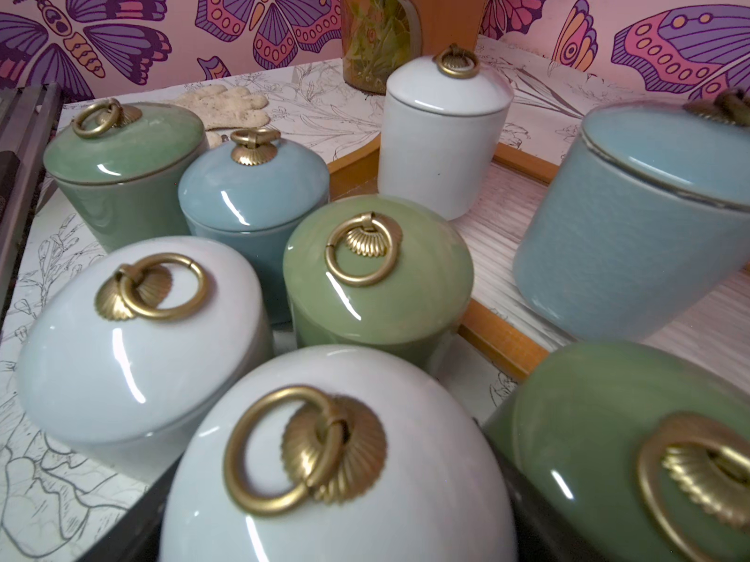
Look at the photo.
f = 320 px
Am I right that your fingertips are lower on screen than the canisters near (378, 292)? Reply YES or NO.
YES
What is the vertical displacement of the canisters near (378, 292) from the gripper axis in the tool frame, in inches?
up 1.5
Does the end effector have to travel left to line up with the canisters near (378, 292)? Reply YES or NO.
NO
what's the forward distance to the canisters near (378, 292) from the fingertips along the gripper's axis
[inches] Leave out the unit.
1.1
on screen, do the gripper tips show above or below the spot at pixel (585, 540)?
above
